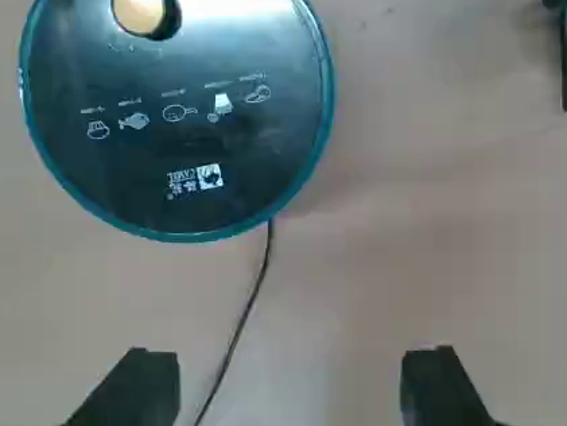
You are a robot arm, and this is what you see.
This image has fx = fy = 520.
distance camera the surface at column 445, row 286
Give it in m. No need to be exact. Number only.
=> 0.64
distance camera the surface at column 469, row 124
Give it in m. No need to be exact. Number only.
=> 0.59
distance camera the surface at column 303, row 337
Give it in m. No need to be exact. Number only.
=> 0.67
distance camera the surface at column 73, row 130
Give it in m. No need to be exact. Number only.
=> 0.36
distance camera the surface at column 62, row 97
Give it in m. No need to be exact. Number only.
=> 0.36
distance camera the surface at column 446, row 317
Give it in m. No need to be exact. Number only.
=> 0.65
